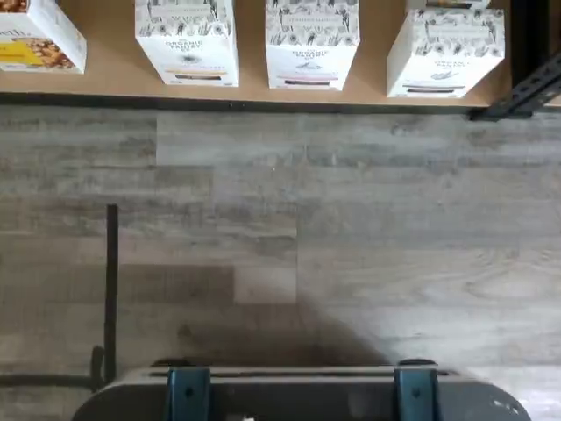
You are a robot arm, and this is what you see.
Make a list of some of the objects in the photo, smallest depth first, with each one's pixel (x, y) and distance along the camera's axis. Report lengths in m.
white food box: [436, 53], 0.683 m
white food box: [310, 44], 0.686 m
white food box: [188, 42], 0.698 m
white food box: [36, 35], 0.735 m

